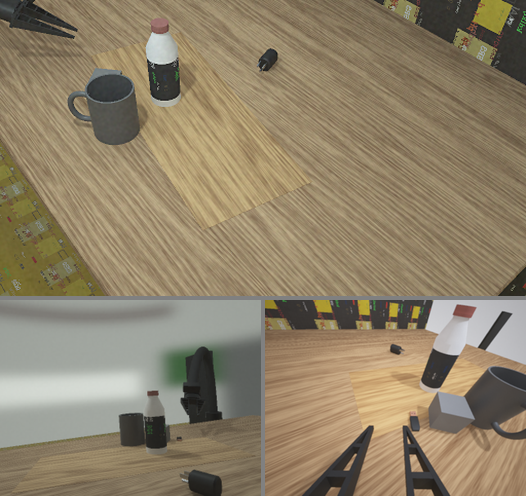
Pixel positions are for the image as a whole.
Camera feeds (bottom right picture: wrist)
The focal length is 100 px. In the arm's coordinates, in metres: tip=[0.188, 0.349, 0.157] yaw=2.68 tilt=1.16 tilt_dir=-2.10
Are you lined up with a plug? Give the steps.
Plug: at (396, 349)
Where the gripper would land if it went straight down: (385, 450)
Offset right in the picture ≈ 0.014 m
Offset up in the picture ≈ 0.359 m
Picture right, in the arm's axes = (cos(yaw), sin(yaw)) = (cos(2.68), sin(2.68)) = (-0.895, 0.445)
Picture up, in the arm's axes = (-sin(yaw), cos(yaw)) = (-0.445, -0.895)
Move = offset right * picture right + offset up * picture up = 0.014 * (-0.895, 0.445) + 0.359 * (-0.445, -0.895) = (-0.172, -0.315) m
Target = tip + move = (0.188, 0.349) + (-0.172, -0.315) = (0.016, 0.034) m
Length of the move = sqrt((-0.172)^2 + (-0.315)^2) = 0.359 m
Lined up (within 0.02 m)? 0.359 >= 0.02, so no
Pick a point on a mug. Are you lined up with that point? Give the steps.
Mug: at (498, 399)
Where the gripper would land if it went straight down: (385, 450)
Offset right in the picture ≈ 0.166 m
Offset up in the picture ≈ 0.060 m
Picture right, in the arm's axes = (cos(yaw), sin(yaw)) = (cos(2.68), sin(2.68)) = (-0.895, 0.445)
Picture up, in the arm's axes = (-sin(yaw), cos(yaw)) = (-0.445, -0.895)
Move = offset right * picture right + offset up * picture up = 0.166 * (-0.895, 0.445) + 0.060 * (-0.445, -0.895) = (-0.175, 0.020) m
Target = tip + move = (0.188, 0.349) + (-0.175, 0.020) = (0.013, 0.369) m
Length of the move = sqrt((-0.175)^2 + 0.020^2) = 0.176 m
Lined up (within 0.02 m)? 0.176 >= 0.02, so no
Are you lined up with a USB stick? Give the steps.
USB stick: at (414, 421)
Where the gripper would land if it went straight down: (385, 450)
Offset right in the picture ≈ 0.049 m
Offset up in the picture ≈ 0.048 m
Picture right, in the arm's axes = (cos(yaw), sin(yaw)) = (cos(2.68), sin(2.68)) = (-0.895, 0.445)
Picture up, in the arm's axes = (-sin(yaw), cos(yaw)) = (-0.445, -0.895)
Move = offset right * picture right + offset up * picture up = 0.049 * (-0.895, 0.445) + 0.048 * (-0.445, -0.895) = (-0.065, -0.021) m
Target = tip + move = (0.188, 0.349) + (-0.065, -0.021) = (0.123, 0.328) m
Length of the move = sqrt((-0.065)^2 + (-0.021)^2) = 0.068 m
Lined up (within 0.02 m)? 0.068 >= 0.02, so no
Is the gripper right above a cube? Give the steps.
Cube: at (449, 412)
Where the gripper would land if it went straight down: (385, 450)
Offset right in the picture ≈ 0.091 m
Offset up in the picture ≈ 0.042 m
Picture right, in the arm's axes = (cos(yaw), sin(yaw)) = (cos(2.68), sin(2.68)) = (-0.895, 0.445)
Picture up, in the arm's axes = (-sin(yaw), cos(yaw)) = (-0.445, -0.895)
Move = offset right * picture right + offset up * picture up = 0.091 * (-0.895, 0.445) + 0.042 * (-0.445, -0.895) = (-0.100, 0.003) m
Target = tip + move = (0.188, 0.349) + (-0.100, 0.003) = (0.088, 0.352) m
Length of the move = sqrt((-0.100)^2 + 0.003^2) = 0.100 m
Lined up (within 0.02 m)? 0.100 >= 0.02, so no
